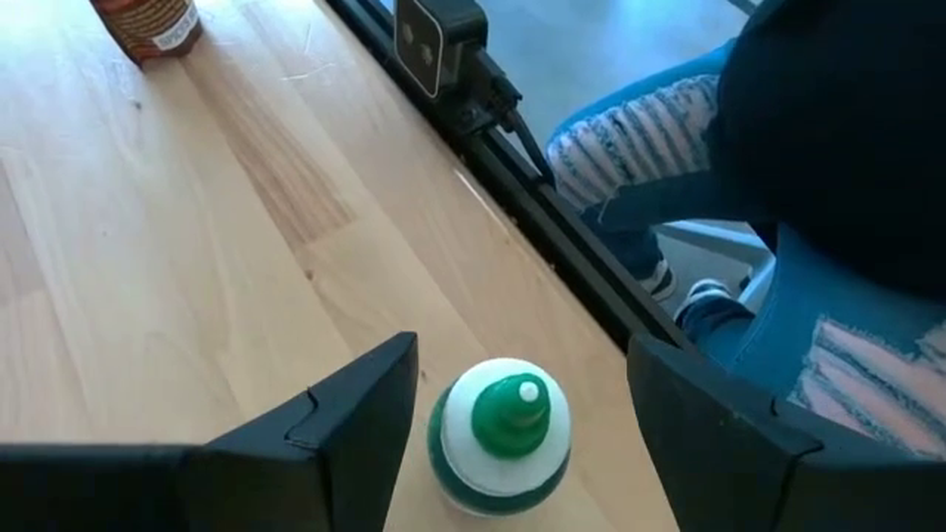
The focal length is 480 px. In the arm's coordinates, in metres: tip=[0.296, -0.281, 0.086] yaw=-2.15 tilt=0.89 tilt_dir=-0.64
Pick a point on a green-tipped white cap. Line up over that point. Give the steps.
Green-tipped white cap: at (503, 429)
Going straight down, the gripper lands at: (521, 354)
Error right in the image ≈ -0.007 m
Error up in the image ≈ -0.019 m
Image right, in the arm's axes = (cos(yaw), sin(yaw)) = (cos(-2.15), sin(-2.15)) = (-0.547, -0.837)
Image up, in the arm's axes = (-sin(yaw), cos(yaw)) = (0.837, -0.547)
Move = error right × image right + error up × image up = -0.007 × (-0.547, -0.837) + (-0.019) × (0.837, -0.547) = (-0.012, 0.016) m
Goal = tip + move = (0.296, -0.281) + (-0.012, 0.016) = (0.284, -0.265) m
Distance to move = √((-0.012)² + 0.016²) = 0.02000 m
Already lined up (within 0.02 m)? 0.02000 ≥ 0.02, so no
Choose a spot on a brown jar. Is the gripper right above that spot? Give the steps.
Brown jar: at (148, 22)
Going straight down, the gripper lands at: (521, 354)
Error right in the image ≈ -0.182 m
Error up in the image ≈ 0.203 m
Image right, in the arm's axes = (cos(yaw), sin(yaw)) = (cos(-2.15), sin(-2.15)) = (-0.547, -0.837)
Image up, in the arm's axes = (-sin(yaw), cos(yaw)) = (0.837, -0.547)
Move = error right × image right + error up × image up = -0.182 × (-0.547, -0.837) + 0.203 × (0.837, -0.547) = (0.269, 0.041) m
Goal = tip + move = (0.296, -0.281) + (0.269, 0.041) = (0.565, -0.240) m
Distance to move = √(0.269² + 0.041²) = 0.272 m
Lined up (within 0.02 m)? 0.272 ≥ 0.02, so no
